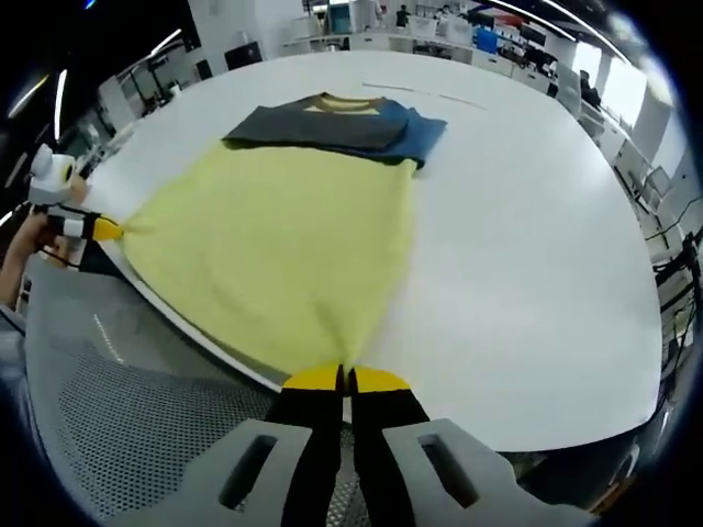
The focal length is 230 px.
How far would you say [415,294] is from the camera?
0.581 ft

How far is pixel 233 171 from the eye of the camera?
11.02 inches

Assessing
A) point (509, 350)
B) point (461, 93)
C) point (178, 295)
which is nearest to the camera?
point (509, 350)

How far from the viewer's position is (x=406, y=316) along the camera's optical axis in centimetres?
16.9

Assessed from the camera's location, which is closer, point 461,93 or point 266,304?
point 266,304

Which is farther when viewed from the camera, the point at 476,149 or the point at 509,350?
the point at 476,149

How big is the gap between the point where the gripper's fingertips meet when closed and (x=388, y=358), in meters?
0.035

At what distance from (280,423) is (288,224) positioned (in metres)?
0.187

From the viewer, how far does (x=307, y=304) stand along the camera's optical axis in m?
0.179

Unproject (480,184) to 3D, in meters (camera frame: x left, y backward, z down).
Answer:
(-0.157, -0.231, -0.094)

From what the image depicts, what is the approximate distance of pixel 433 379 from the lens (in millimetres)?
144

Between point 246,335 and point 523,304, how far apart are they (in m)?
0.233

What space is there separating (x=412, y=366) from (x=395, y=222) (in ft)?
0.409

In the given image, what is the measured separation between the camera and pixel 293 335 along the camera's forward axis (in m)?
0.164

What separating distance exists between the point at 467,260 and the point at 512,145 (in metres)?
0.271

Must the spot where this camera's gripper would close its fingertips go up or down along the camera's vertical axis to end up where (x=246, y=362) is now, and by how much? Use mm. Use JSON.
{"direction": "down", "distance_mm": 19}

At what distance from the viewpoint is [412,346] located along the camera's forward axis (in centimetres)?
15.8

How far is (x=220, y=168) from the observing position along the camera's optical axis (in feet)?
0.952

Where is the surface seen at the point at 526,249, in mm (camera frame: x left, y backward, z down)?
(-181, -185, -15)

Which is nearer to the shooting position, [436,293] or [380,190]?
[436,293]

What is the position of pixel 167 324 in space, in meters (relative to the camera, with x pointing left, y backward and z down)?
(0.194, -0.190, 0.065)

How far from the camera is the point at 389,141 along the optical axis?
0.270m

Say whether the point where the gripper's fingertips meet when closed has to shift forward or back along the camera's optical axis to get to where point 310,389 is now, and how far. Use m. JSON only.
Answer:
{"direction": "back", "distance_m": 0.043}

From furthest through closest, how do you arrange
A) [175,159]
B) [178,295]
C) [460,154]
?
[175,159] > [460,154] > [178,295]

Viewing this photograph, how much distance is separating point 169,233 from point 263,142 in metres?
0.190

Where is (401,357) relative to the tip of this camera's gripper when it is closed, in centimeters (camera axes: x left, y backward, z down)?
(-2.7, -2.7, 1.1)

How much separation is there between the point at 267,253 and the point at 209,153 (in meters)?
0.263
